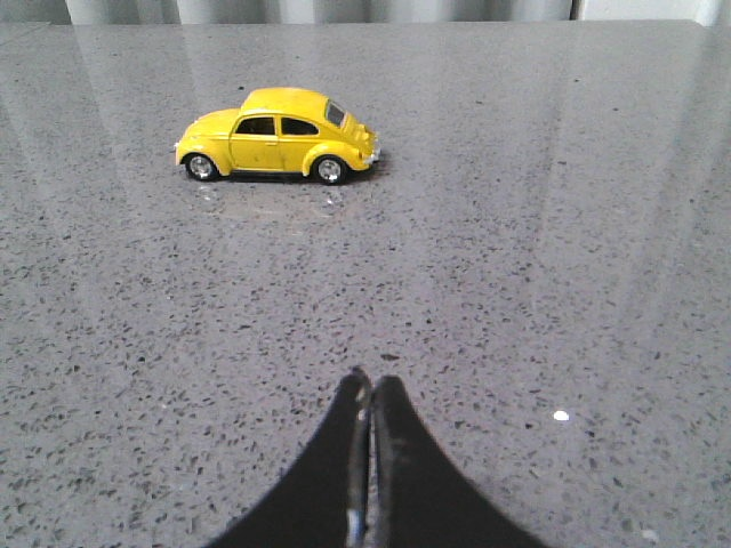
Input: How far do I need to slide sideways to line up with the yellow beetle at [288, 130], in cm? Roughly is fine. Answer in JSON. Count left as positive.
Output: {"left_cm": 4}
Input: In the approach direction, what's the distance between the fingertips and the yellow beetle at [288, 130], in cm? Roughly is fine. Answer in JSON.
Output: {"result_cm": 20}
